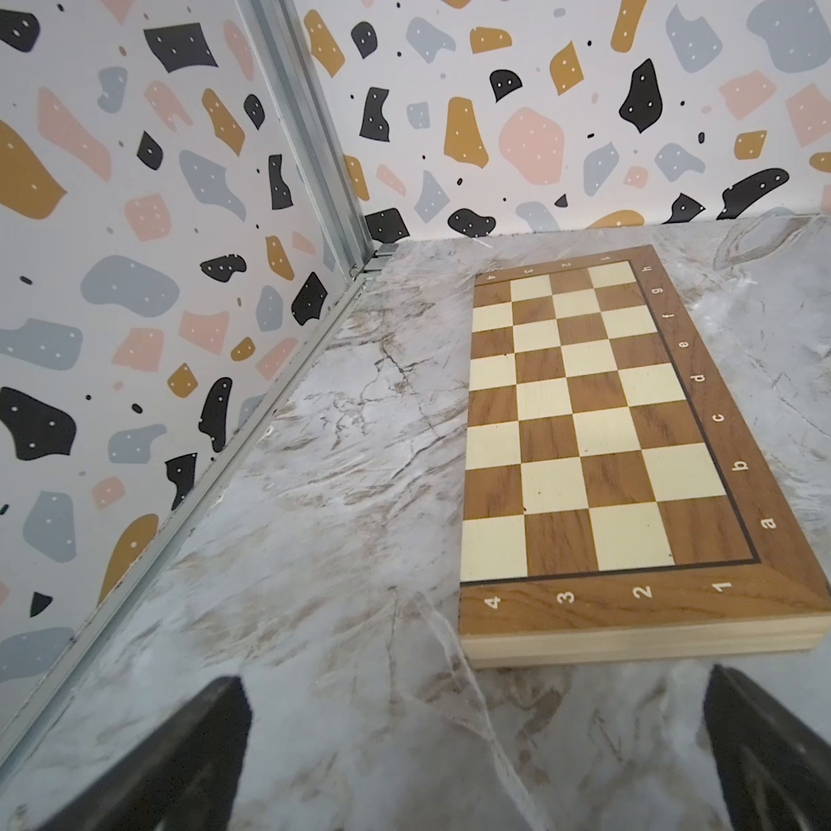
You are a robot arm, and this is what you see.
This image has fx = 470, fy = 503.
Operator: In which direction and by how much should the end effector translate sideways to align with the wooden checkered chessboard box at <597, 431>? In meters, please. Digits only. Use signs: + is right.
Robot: 0.054
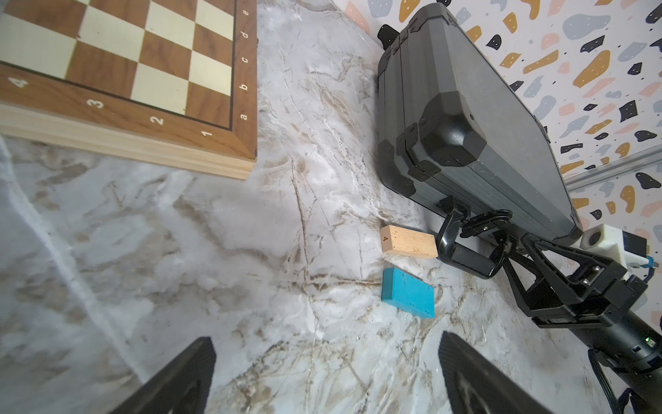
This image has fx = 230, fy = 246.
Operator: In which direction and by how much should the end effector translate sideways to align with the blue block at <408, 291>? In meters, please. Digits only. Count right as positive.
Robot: 0.078
